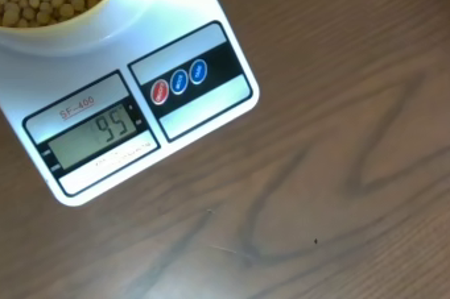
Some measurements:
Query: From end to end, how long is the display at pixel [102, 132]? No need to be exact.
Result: I'd guess 5 cm.
